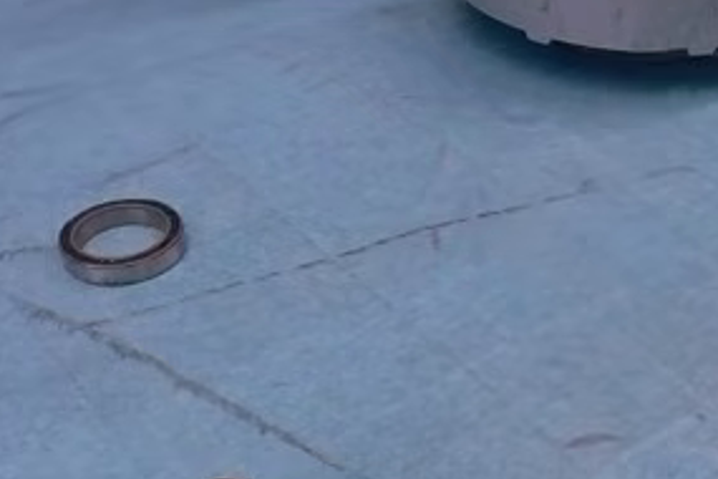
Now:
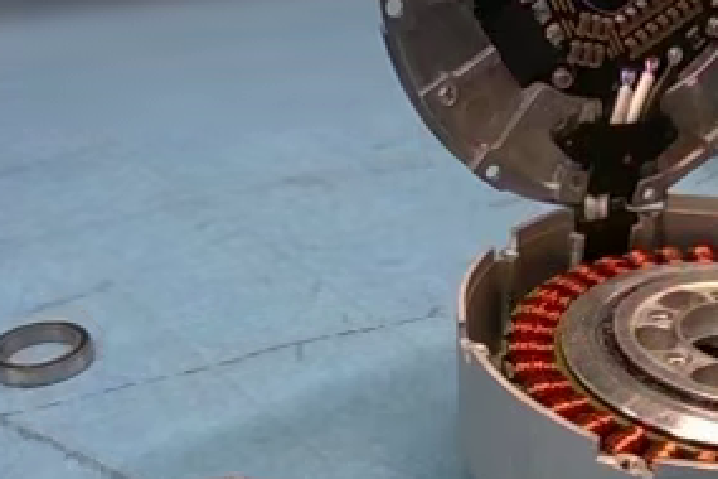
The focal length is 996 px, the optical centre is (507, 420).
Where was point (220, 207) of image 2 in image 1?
[309, 44]
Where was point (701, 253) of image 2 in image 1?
moved
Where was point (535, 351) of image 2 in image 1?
moved
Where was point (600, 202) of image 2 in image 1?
moved
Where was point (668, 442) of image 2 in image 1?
moved
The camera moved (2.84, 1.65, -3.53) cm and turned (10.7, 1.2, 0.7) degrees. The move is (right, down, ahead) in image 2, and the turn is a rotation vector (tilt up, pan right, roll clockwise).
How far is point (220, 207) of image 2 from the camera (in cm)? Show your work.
Match in image 1: (309, 44)
Lens distortion: small
Without the rotation = (309, 44) rotated by (-10.7, -1.2, -0.7) degrees = (294, 246)
Shift in x = 294 - 220 = 74 px
Pixels from centre = 294 - 507 = -213 px
Depth = (focal length × move right - pixels from centre × move ahead) / shift = (996 × 2.84 - (-213) × (-3.53)) / 74 = (2828.64 - 751.89) / 74 = 2076.75 / 74 = 28.1 cm
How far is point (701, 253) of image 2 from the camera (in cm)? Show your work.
Match in image 1: it moved, so can't triangulate
Estimated depth ≈ 19.6 cm
